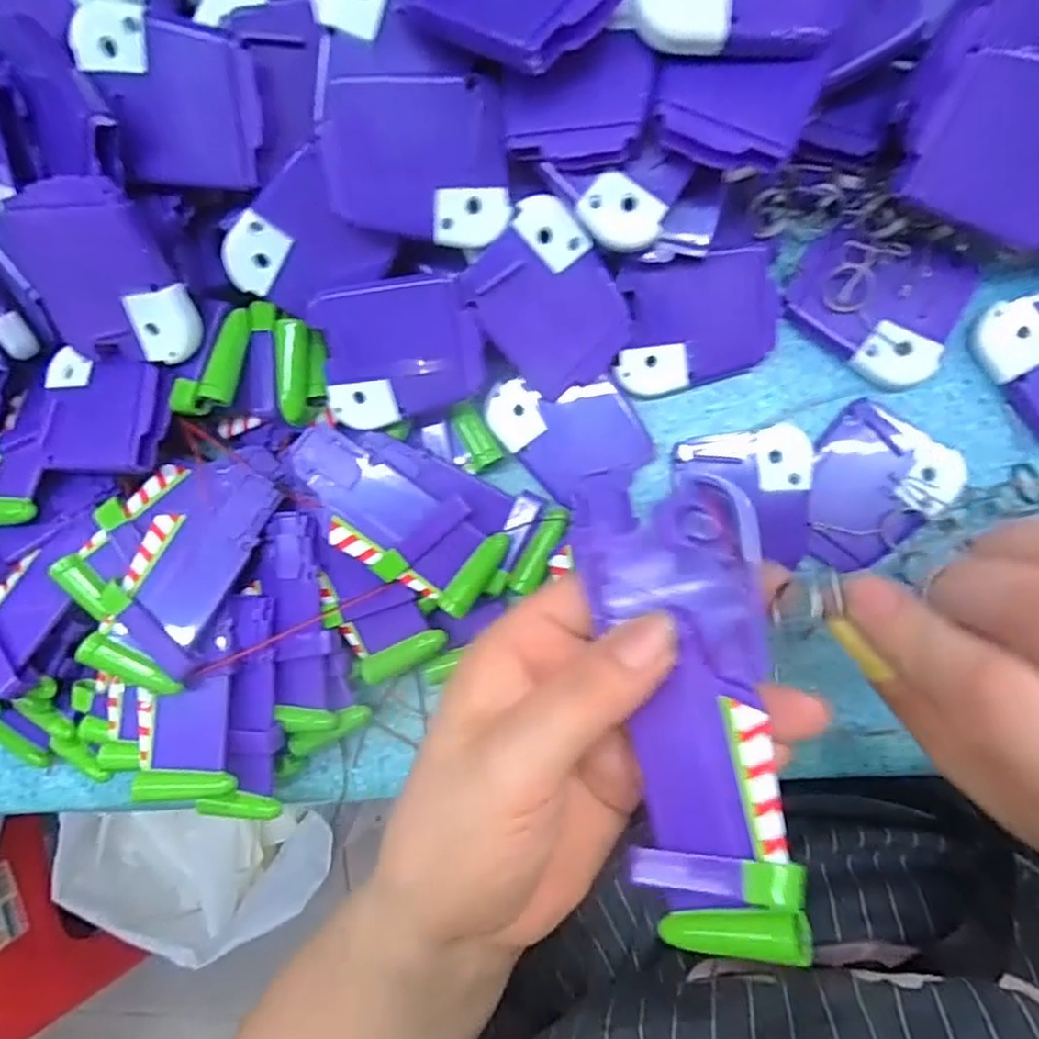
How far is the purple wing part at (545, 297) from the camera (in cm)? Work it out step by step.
Edges: (516, 205), (607, 370)
Physical size ~ 7.1 cm
Size in the image = sqrt((607 - 516)**2 + (370 - 205)**2) = 188 px
Focal length ~ 660 px
Distance = focal length * physical size / size in the image = 660 * 7.1 / 188 = 24.9 cm
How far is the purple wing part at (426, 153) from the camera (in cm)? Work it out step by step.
Edges: (322, 160), (507, 161)
Physical size ~ 6.3 cm
Size in the image = sqrt((507 - 322)**2 + (161 - 160)**2) = 185 px
Distance = focal length * physical size / size in the image = 660 * 6.3 / 185 = 22.5 cm
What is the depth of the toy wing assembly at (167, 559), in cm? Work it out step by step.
Edges: (237, 454), (119, 679)
Physical size ~ 10.0 cm
Size in the image = sqrt((237 - 119)**2 + (679 - 454)**2) = 254 px
Distance = focal length * physical size / size in the image = 660 * 10.0 / 254 = 26.0 cm
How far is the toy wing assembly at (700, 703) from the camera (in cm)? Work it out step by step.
Edges: (675, 486), (740, 961)
Physical size ~ 13.6 cm
Size in the image = sqrt((740 - 675)**2 + (961 - 486)**2) = 479 px
Distance = focal length * physical size / size in the image = 660 * 13.6 / 479 = 18.7 cm
